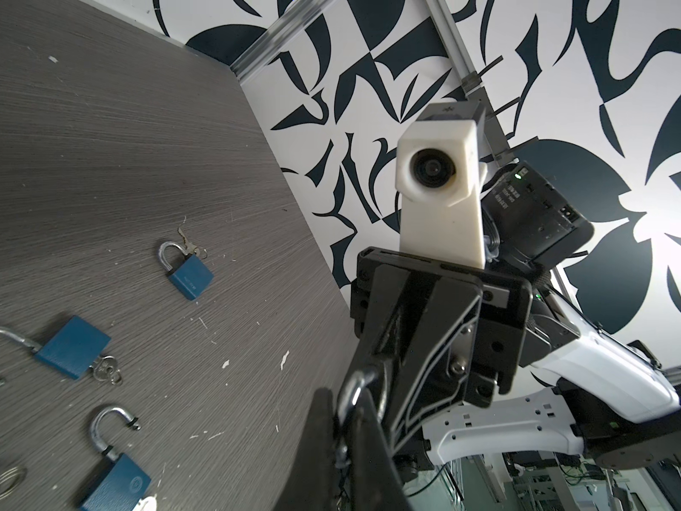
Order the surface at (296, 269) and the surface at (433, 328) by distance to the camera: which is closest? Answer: surface at (433, 328)
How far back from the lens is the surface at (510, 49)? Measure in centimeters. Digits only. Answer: 54.7
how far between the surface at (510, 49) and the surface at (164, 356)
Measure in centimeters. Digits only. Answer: 74.7
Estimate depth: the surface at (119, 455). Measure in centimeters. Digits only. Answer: 24.5
